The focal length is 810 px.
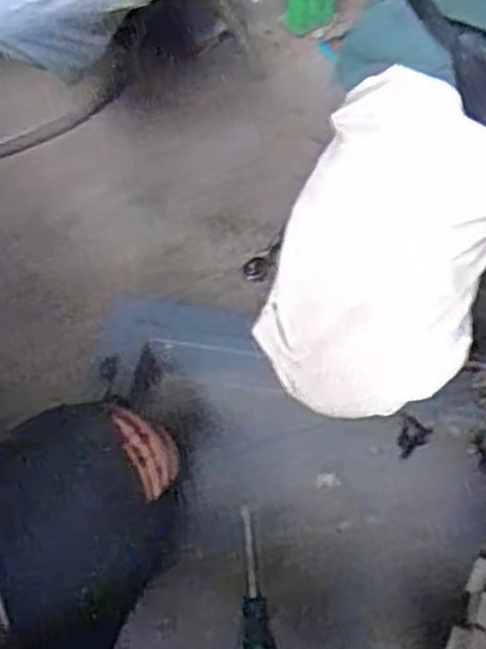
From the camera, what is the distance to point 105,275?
3.596ft

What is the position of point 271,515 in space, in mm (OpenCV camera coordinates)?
(27, 178, 766)

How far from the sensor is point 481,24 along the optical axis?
0.737 meters

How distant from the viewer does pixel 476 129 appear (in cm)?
79.1

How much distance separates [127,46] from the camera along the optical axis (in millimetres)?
1240

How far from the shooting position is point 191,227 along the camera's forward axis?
1.129m

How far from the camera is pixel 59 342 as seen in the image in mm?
1007

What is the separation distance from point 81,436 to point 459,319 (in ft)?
1.111

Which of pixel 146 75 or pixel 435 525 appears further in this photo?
pixel 146 75

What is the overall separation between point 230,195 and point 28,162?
29.9 centimetres

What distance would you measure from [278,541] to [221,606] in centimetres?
7.8

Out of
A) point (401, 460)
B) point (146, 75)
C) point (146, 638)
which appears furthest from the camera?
point (146, 75)

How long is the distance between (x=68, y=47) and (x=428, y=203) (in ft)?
1.274

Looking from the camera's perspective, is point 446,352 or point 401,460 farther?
point 401,460

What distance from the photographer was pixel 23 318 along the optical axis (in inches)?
41.72

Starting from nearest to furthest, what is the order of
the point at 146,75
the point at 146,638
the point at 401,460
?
the point at 146,638
the point at 401,460
the point at 146,75

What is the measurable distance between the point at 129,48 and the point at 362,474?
789 mm

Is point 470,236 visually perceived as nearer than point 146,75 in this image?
Yes

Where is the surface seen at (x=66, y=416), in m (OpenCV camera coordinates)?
(-0.135, 0.069, 0.629)

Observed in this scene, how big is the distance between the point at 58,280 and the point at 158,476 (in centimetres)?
54.9

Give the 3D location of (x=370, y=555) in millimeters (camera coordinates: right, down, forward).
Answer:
(117, 210, 743)

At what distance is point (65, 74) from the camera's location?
0.873 m

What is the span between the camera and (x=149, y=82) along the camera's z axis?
4.120 feet
